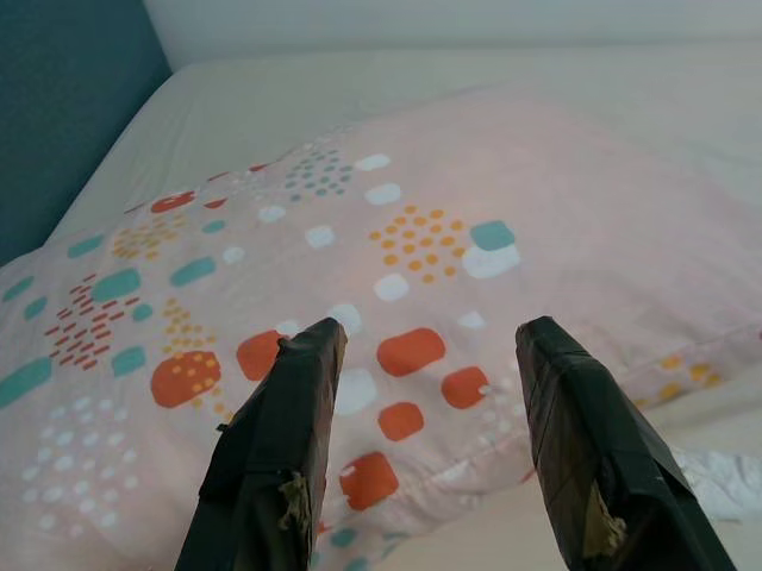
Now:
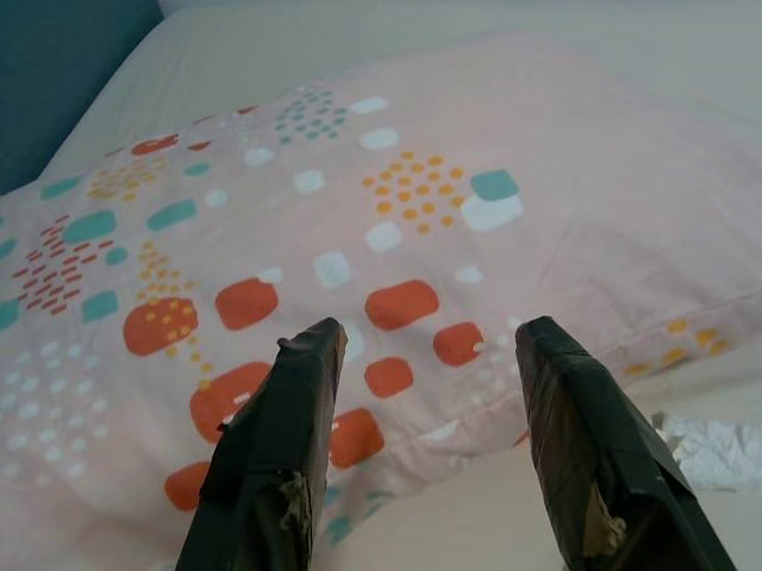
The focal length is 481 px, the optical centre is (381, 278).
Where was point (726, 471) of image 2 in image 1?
[729, 502]
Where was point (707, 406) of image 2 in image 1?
[707, 437]
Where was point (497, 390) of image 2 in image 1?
[502, 430]
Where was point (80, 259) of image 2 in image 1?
[108, 317]
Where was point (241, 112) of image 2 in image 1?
[252, 170]
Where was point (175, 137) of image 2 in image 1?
[191, 194]
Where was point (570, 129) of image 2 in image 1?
[561, 179]
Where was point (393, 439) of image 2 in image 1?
[407, 480]
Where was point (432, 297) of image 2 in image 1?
[439, 344]
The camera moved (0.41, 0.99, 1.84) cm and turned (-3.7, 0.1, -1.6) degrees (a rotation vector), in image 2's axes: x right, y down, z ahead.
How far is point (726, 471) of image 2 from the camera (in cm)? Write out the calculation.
In image 1: (729, 502)
Lens distortion: small
With the camera's turn undone = (729, 502) rotated by (3.7, -0.1, 1.6) degrees = (712, 474)
Disparity in x = 712 - 726 = -14 px
Pixels from centre = 712 - 381 = 331 px
Depth = (focal length * move right - pixels from centre * move ahead) / disparity = (481 * 0.41 - 331 * 1.84) / (-14) = (197.21 - 609.04) / (-14) = -411.83 / (-14) = 29.4 cm
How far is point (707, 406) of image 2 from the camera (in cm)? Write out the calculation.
In image 1: (707, 437)
Lens distortion: small
With the camera's turn undone = (707, 437) rotated by (3.7, -0.1, 1.6) degrees = (695, 412)
Disparity in x = 695 - 707 = -12 px
Pixels from centre = 695 - 381 = 314 px
Depth = (focal length * move right - pixels from centre * move ahead) / disparity = (481 * 0.41 - 314 * 1.84) / (-12) = (197.21 - 577.76) / (-12) = -380.55 / (-12) = 31.7 cm
